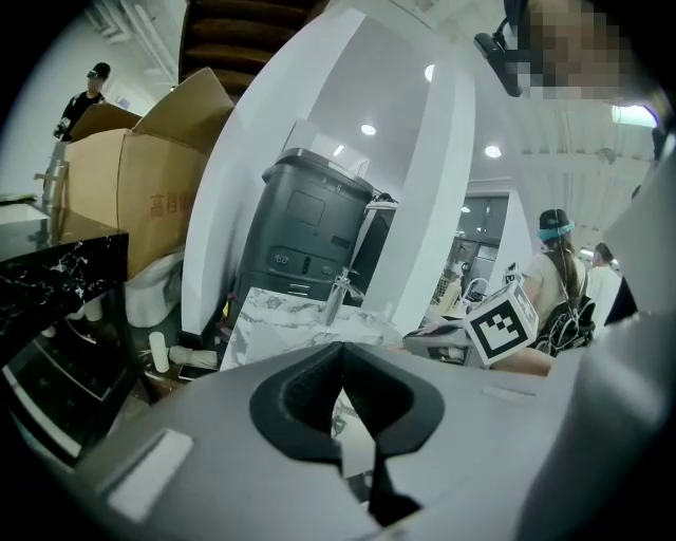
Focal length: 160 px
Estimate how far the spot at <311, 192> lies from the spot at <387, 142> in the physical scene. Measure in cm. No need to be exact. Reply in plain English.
The Euclidean distance from the spot at <387, 142> to the spot at <311, 192> measures 517 centimetres.
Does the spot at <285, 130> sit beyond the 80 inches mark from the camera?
nope
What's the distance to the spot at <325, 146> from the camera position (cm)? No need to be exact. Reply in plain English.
Along the camera's viewing axis, the spot at <325, 146> is 443 centimetres out.
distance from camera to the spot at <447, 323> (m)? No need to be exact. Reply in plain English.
In this image, the depth of the spot at <447, 323> is roughly 0.24 metres.
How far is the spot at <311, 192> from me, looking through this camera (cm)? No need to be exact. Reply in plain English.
The spot at <311, 192> is at a depth of 65 centimetres.
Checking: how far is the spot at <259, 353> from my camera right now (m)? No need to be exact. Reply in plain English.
The distance from the camera to the spot at <259, 353> is 0.35 metres.
